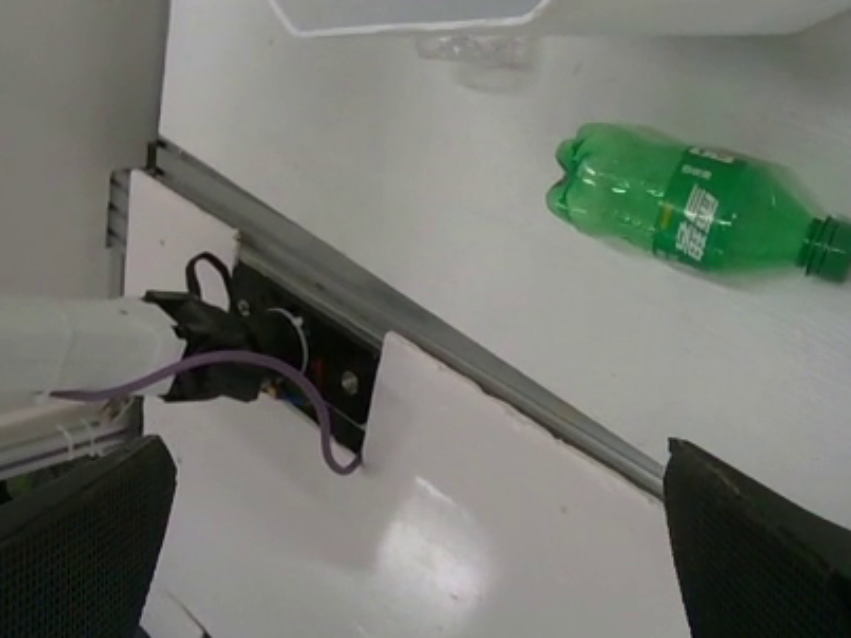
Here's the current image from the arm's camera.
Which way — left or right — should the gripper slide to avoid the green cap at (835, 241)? left
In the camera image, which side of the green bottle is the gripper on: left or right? left
